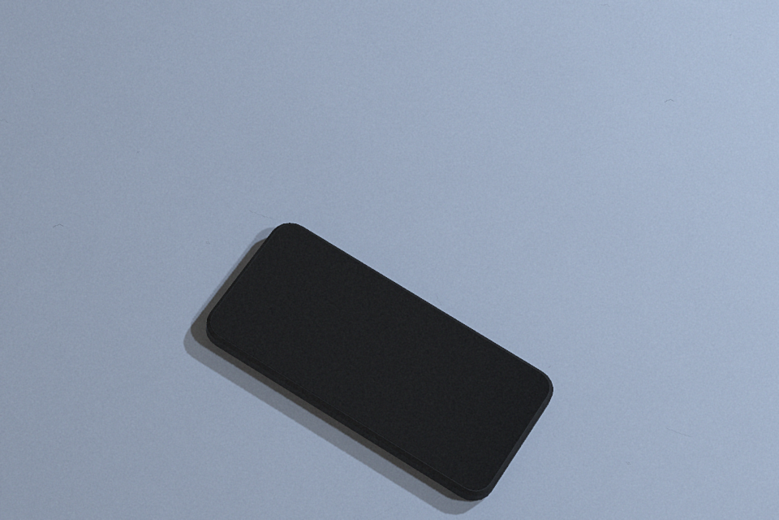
**Question:** If you measured straight from the phone seen at (x=380, y=361) to pixel (x=84, y=399) with a ruler, what would you get?
**Answer:** 12.5 cm

**Question:** How far back from the lens is pixel (x=346, y=279)?
**Answer:** 99.6 cm

**Question:** Guess how far the phone seen at (x=380, y=361) is from the lens.
**Answer:** 97.9 cm

**Question:** What's the distance between pixel (x=346, y=279) and pixel (x=314, y=253)?
**Answer:** 1.8 cm

**Question:** How far from the camera would you say pixel (x=431, y=382) is?
**Answer:** 97.8 cm

**Question:** need distance pixel (x=431, y=382) to pixel (x=74, y=180)
**Answer:** 18.1 cm

